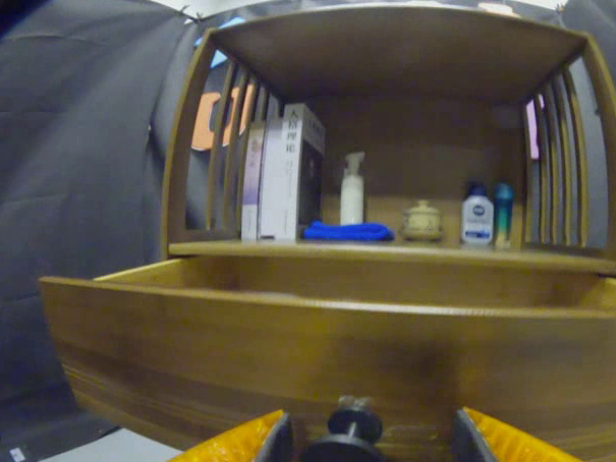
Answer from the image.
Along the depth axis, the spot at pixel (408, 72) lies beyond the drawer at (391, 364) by 410mm.
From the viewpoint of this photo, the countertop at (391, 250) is 304mm away.
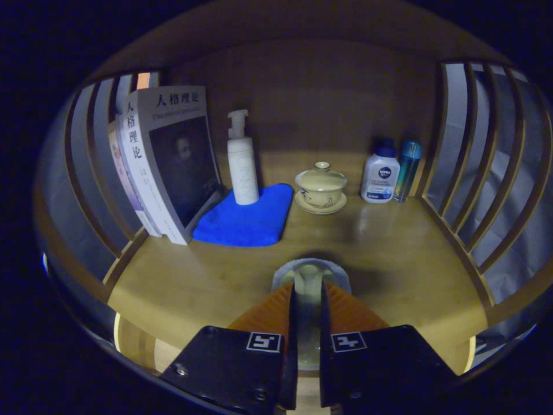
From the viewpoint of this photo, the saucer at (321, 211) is 275mm away.
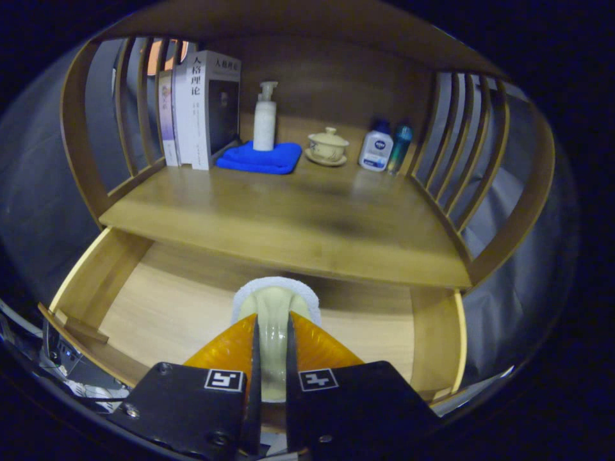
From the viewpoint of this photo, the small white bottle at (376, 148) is 387mm away.
